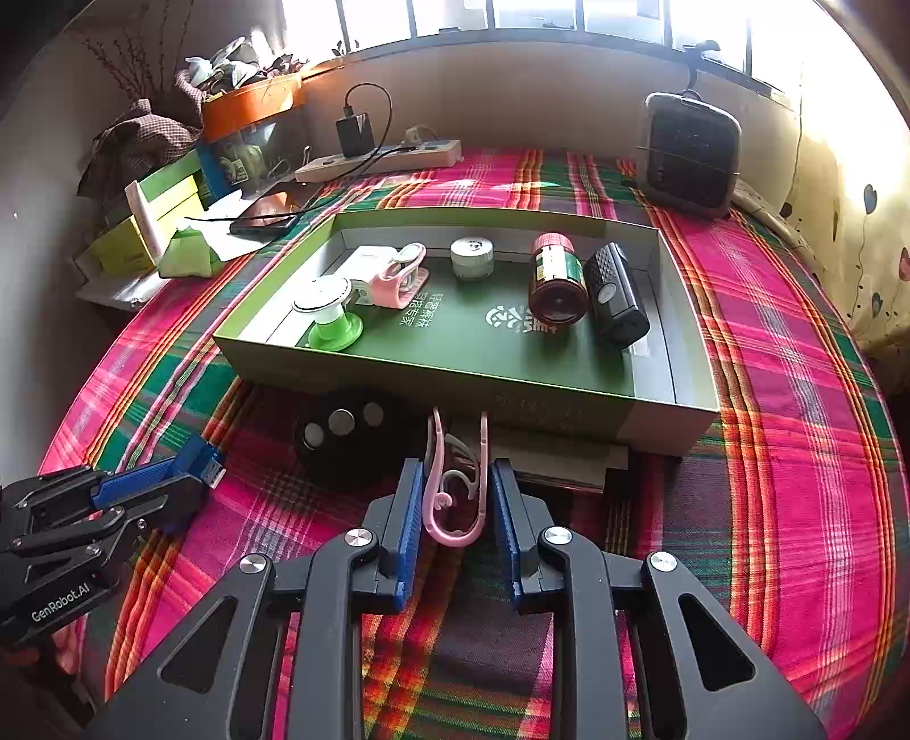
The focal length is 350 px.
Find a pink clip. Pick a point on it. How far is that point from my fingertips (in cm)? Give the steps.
Where the fingertips would meet: at (455, 478), depth ≈ 12.9 cm
Pink clip: at (396, 283), depth ≈ 19.1 cm
Forward = object depth - fingertip depth = 19.1 - 12.9 = 6.2 cm
Right of the fingertips ≈ -3.3 cm
Down from the fingertips ≈ -9.2 cm
Straight-line distance = √(forward² + right² + down²) = √(6.2² + (-3.3)² + (-9.2)²) = 11.6 cm
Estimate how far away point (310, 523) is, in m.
0.13
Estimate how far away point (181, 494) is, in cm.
11.8
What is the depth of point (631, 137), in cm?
39.3
